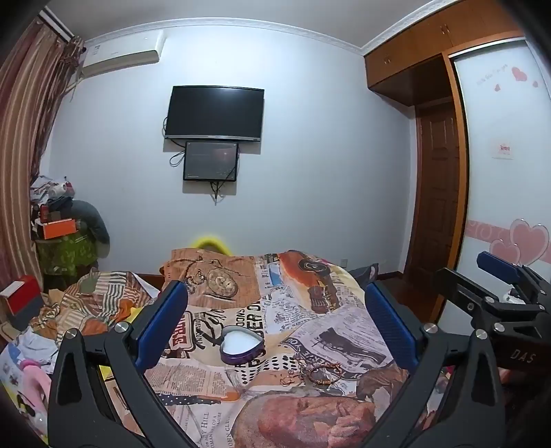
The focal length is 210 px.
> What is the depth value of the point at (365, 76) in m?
around 1.66 meters
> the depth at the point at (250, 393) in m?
around 0.26 meters
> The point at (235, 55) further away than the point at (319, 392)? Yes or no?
yes
